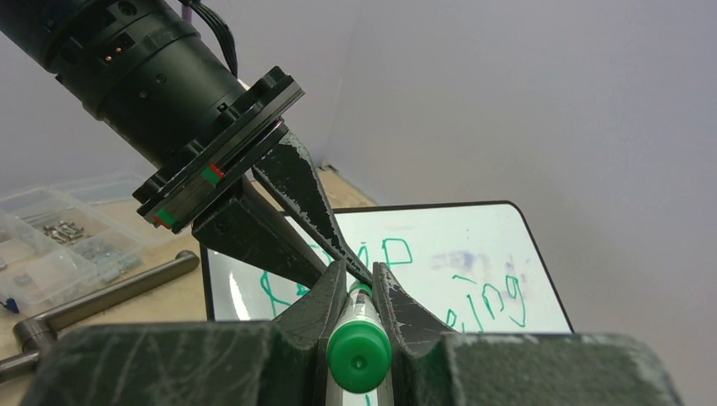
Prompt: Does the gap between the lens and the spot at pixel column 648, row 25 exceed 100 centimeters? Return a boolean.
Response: False

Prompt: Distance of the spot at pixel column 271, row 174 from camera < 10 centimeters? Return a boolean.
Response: False

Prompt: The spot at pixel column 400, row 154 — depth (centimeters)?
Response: 76.7 centimeters.

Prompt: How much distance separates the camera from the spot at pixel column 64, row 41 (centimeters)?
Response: 13.7 centimeters.

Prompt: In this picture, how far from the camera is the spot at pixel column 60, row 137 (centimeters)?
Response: 54.6 centimeters.

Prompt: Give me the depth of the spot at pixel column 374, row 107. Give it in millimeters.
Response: 795 millimeters.

